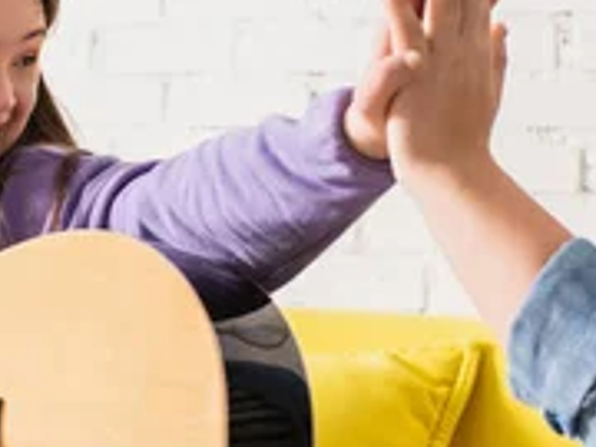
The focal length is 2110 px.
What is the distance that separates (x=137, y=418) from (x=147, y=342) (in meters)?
0.05

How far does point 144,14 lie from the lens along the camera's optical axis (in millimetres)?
2806

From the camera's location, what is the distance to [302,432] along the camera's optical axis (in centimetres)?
139

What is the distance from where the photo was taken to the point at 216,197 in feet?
4.81

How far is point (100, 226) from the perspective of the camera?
1.60 metres

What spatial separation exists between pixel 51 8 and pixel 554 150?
89 cm

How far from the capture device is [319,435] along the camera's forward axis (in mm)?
2195

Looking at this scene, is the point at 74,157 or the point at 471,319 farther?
the point at 471,319

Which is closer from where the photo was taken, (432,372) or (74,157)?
(74,157)

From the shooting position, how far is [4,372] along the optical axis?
1482mm

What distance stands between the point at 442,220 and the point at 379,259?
149 centimetres

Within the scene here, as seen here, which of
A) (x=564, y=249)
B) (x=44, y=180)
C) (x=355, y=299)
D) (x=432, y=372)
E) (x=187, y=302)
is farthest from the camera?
(x=355, y=299)

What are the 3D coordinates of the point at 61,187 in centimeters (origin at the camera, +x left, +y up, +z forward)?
(19, 3, 165)

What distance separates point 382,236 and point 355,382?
45 cm

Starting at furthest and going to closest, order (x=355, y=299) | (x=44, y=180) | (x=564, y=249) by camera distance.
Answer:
(x=355, y=299) > (x=44, y=180) > (x=564, y=249)

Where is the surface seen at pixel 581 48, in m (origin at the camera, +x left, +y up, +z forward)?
(-0.33, 0.21, 2.48)

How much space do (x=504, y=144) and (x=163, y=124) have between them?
19.6 inches

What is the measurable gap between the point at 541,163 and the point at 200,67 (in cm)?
50

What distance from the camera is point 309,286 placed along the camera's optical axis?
2699 mm

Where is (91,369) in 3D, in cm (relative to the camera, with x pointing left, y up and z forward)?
(14, -10, 143)

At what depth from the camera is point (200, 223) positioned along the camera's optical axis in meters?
1.48

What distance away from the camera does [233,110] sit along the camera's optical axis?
108 inches

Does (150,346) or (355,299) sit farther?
(355,299)
